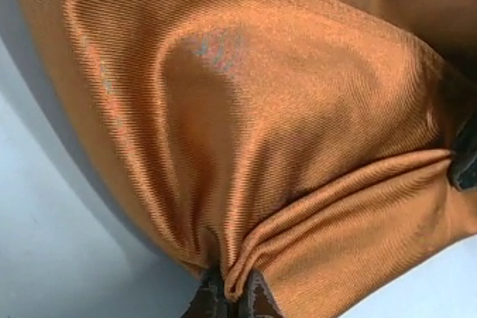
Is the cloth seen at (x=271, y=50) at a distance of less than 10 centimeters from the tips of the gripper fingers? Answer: Yes
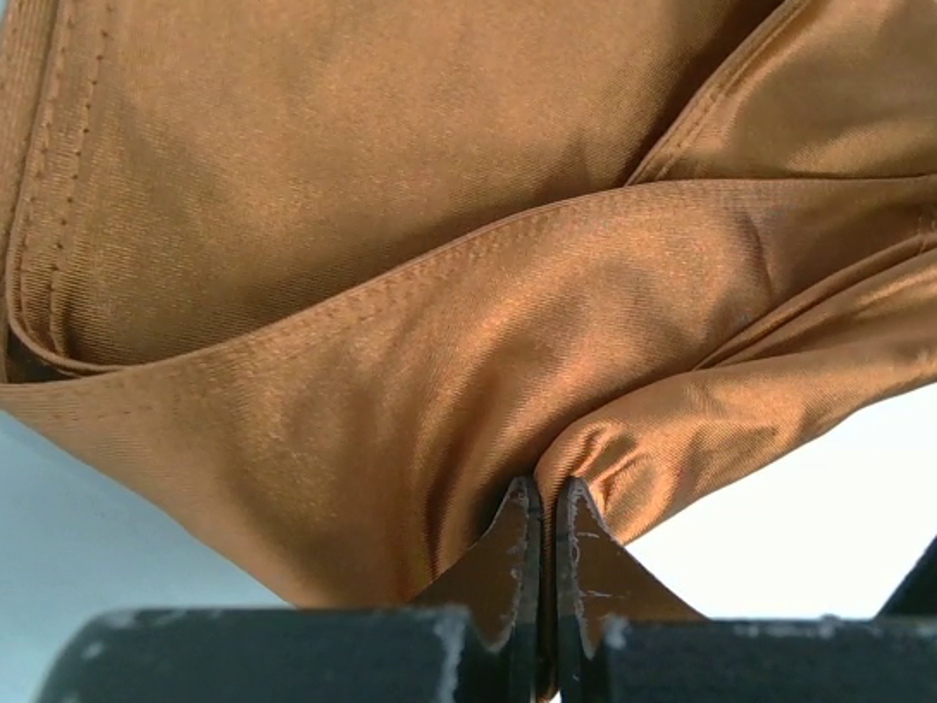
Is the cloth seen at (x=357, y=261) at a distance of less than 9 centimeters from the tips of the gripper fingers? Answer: Yes
